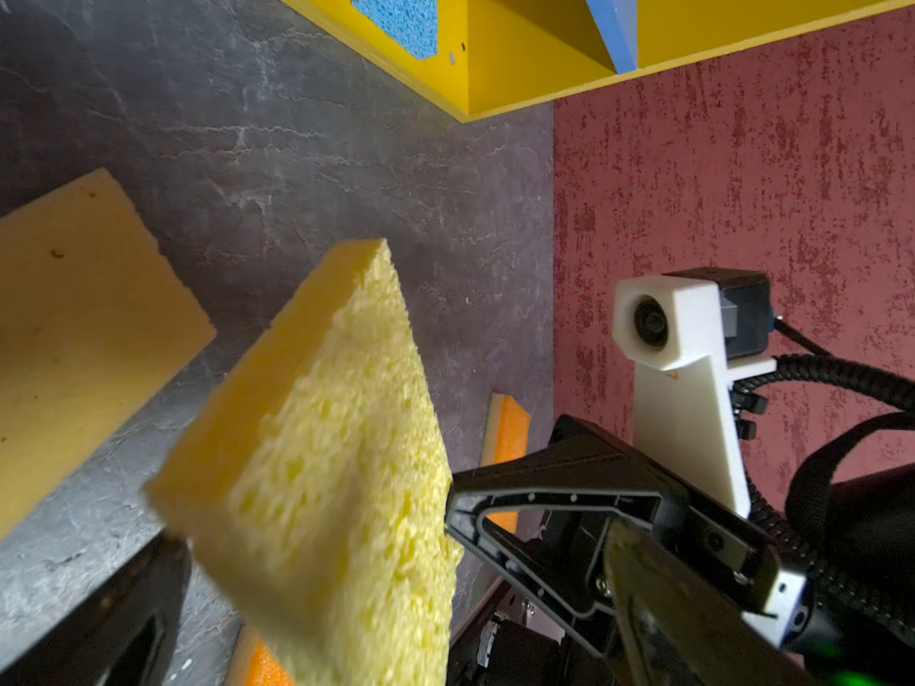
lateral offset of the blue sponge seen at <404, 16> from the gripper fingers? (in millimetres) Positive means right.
9
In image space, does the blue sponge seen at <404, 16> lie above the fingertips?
yes
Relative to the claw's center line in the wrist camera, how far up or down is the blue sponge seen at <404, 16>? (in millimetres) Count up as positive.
114
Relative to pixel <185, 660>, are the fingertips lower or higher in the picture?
higher
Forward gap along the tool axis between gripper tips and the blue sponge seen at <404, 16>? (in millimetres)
264
